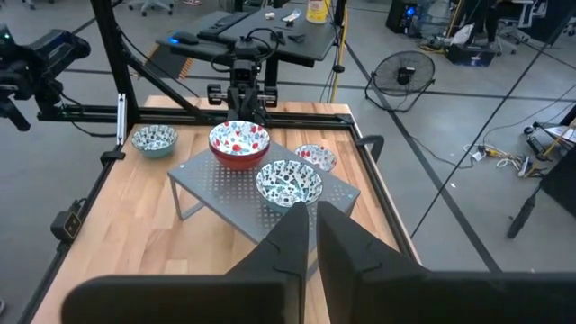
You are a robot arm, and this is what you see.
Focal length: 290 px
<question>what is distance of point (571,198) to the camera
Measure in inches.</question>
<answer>approximately 78.8 in</answer>
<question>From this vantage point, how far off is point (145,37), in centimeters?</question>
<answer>approximately 360.4 cm</answer>
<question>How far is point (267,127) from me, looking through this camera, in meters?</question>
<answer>approximately 0.993 m</answer>
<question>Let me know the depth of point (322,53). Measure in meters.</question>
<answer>approximately 1.172 m</answer>
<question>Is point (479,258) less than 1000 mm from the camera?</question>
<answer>nope</answer>
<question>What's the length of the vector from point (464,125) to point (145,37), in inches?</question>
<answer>approximately 148.8 in</answer>
